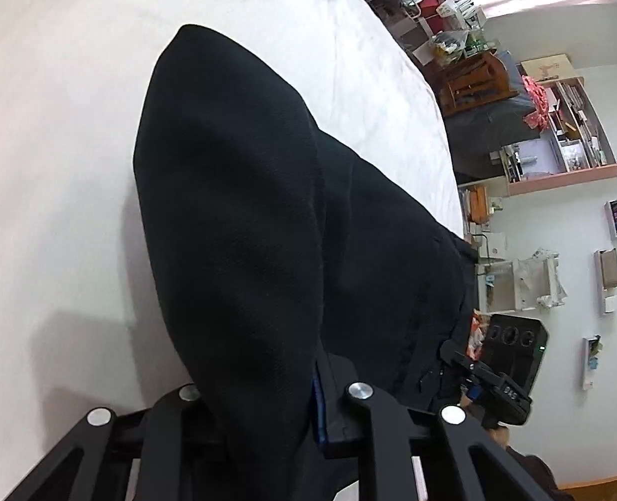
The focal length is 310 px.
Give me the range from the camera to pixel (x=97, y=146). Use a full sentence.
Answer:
The camera is separated from pixel (x=97, y=146) by 13 centimeters.
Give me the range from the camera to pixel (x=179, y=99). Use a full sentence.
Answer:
The camera is separated from pixel (x=179, y=99) by 8 centimeters.
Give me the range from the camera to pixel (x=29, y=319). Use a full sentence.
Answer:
The camera is separated from pixel (x=29, y=319) by 10 centimeters.
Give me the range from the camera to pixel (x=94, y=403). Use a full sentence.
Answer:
The camera is separated from pixel (x=94, y=403) by 11 centimeters.
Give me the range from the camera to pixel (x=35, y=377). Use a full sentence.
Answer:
The camera is separated from pixel (x=35, y=377) by 9 centimeters.
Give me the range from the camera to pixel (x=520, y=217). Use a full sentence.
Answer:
The camera is separated from pixel (x=520, y=217) by 205 centimeters.
